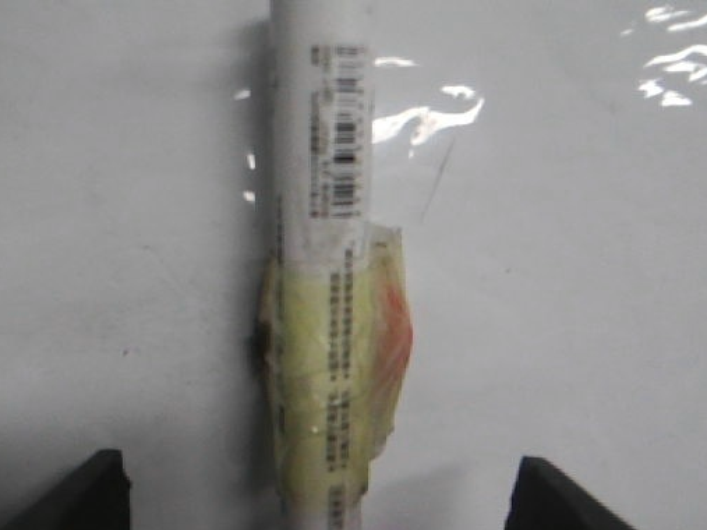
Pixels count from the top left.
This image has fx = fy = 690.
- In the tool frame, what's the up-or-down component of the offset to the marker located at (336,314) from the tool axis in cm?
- Shift 3.2 centimeters up to line up.
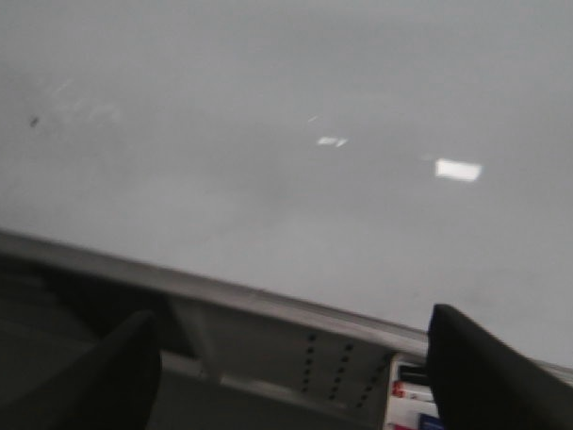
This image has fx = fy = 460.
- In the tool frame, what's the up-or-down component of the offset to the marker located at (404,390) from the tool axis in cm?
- Shift 24.3 centimeters down to line up.
